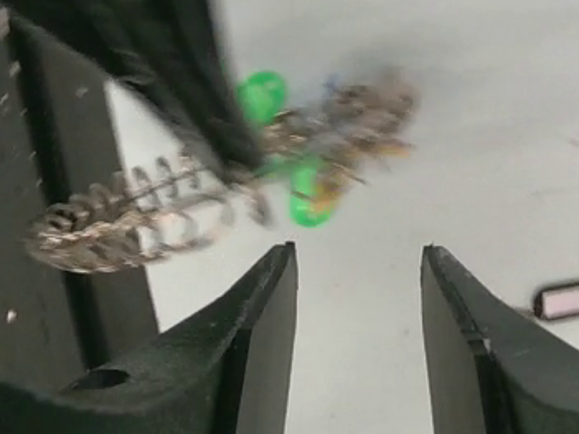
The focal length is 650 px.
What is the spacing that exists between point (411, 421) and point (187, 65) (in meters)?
0.301

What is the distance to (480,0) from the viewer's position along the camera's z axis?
33.7 cm

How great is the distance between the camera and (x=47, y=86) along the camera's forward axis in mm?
348

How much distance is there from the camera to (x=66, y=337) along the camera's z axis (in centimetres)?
37.0

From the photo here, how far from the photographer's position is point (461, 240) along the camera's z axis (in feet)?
1.191

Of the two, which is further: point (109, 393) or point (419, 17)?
point (419, 17)

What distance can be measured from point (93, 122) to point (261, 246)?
11.1cm

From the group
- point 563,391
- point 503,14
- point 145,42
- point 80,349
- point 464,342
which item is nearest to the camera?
point 563,391

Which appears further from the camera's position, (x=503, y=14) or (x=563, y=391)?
(x=503, y=14)

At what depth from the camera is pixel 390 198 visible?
0.358 metres

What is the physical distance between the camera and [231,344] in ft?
0.297

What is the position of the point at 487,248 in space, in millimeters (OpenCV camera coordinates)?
(114, 18, 364)

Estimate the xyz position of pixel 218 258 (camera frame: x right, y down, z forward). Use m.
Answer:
(-0.038, 0.022, 0.364)

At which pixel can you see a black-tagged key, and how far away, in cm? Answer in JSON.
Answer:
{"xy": [571, 299], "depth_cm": 37.0}

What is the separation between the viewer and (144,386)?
0.240ft

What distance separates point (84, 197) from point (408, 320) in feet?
0.628

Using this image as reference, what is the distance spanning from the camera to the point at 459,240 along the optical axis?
36.3cm

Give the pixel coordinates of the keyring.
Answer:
[142, 218]

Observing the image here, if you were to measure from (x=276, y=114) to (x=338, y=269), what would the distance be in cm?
9.4
